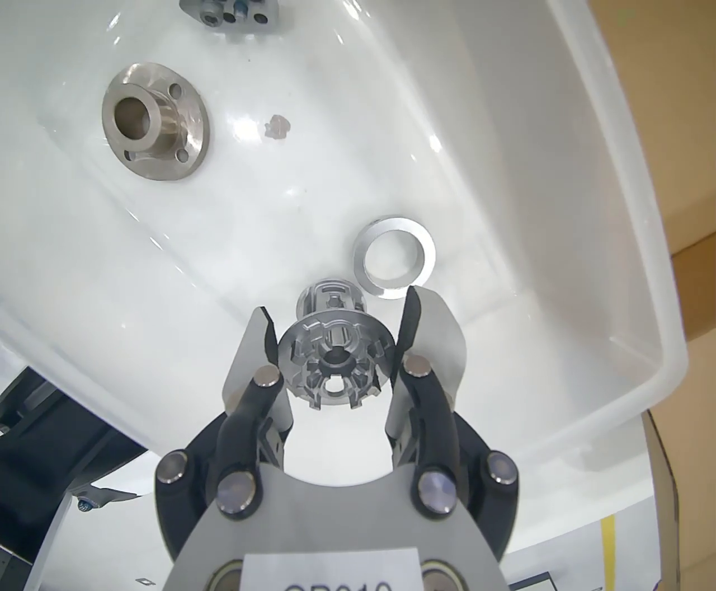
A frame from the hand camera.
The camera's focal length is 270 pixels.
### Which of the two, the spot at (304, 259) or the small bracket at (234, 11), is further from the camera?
the spot at (304, 259)

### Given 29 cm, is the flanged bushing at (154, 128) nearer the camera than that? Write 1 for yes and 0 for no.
1

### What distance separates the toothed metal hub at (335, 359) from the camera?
11.3 cm

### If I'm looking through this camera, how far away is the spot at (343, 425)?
24.1 cm

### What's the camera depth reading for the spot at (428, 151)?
15.3 cm

